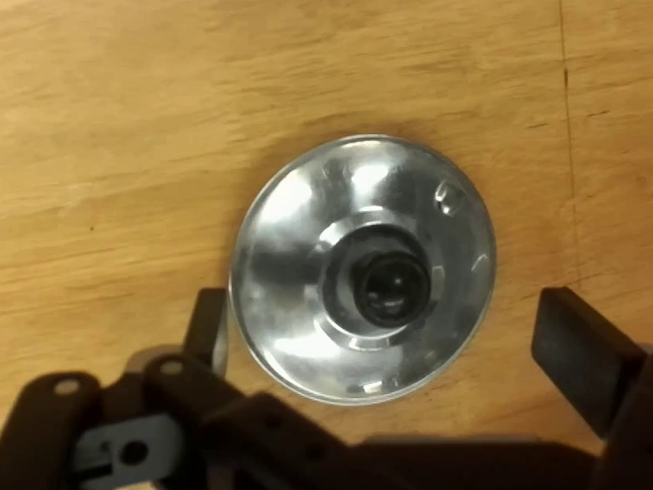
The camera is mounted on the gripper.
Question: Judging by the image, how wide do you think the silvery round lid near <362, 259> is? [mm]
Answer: 94 mm

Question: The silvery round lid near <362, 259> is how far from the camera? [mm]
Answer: 192 mm

